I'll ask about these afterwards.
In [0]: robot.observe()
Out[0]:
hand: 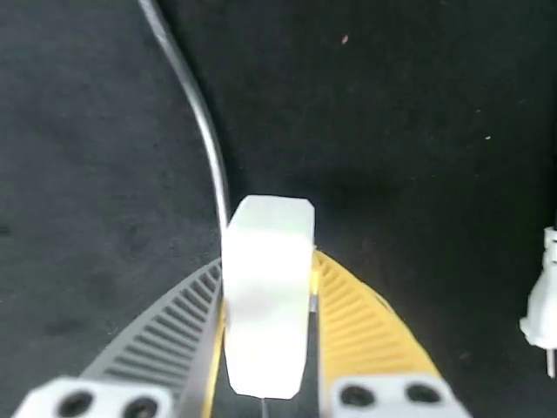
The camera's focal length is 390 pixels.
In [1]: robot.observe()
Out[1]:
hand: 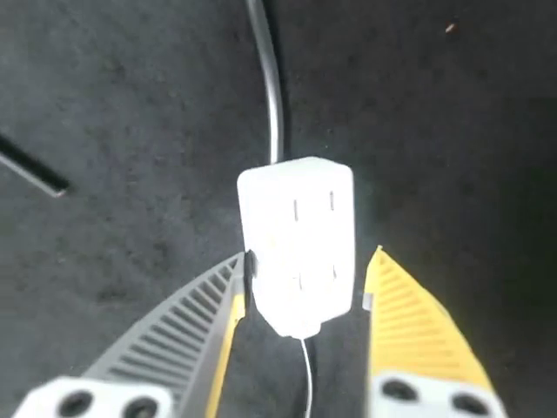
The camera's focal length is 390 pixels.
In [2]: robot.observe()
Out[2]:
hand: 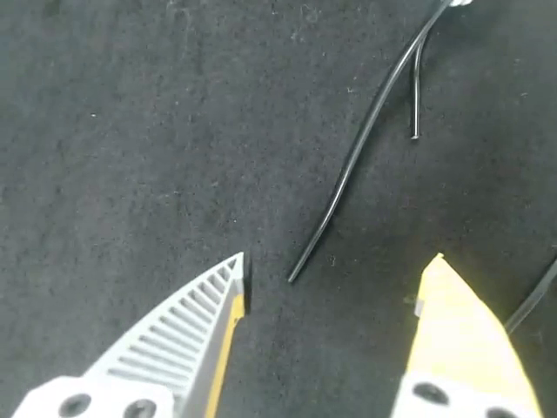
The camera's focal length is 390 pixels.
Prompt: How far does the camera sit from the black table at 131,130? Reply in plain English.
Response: The camera is separated from the black table at 131,130 by 17.1 cm.

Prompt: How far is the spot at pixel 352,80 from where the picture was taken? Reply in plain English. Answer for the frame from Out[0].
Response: By my estimate, the spot at pixel 352,80 is 11.7 cm from the camera.

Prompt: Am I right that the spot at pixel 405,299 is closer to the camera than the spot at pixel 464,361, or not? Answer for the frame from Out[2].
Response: No.

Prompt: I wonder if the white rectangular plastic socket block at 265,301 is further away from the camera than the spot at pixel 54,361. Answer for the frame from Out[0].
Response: No.

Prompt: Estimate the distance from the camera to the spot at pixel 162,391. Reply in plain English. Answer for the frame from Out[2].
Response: The distance between the lens and the spot at pixel 162,391 is 7.3 cm.

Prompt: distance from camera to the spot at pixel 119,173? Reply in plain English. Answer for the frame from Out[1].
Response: In camera coordinates, the spot at pixel 119,173 has a depth of 13.3 cm.

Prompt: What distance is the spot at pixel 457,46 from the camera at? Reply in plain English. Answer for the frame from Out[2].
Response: The z-distance from the camera to the spot at pixel 457,46 is 18.0 cm.

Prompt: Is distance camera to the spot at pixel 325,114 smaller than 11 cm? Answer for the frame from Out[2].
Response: No.

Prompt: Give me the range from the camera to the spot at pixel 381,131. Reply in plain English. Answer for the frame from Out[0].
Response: The camera depth at the spot at pixel 381,131 is 12.2 cm.

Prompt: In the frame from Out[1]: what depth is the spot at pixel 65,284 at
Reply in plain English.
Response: The z-distance from the camera to the spot at pixel 65,284 is 14.9 cm.

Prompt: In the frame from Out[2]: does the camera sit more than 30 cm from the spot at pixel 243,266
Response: No.

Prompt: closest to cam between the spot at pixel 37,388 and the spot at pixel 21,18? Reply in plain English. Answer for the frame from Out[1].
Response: Of the spot at pixel 37,388 and the spot at pixel 21,18, the lower depth value goes to the spot at pixel 21,18.

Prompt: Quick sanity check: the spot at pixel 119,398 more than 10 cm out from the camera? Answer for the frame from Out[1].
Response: No.

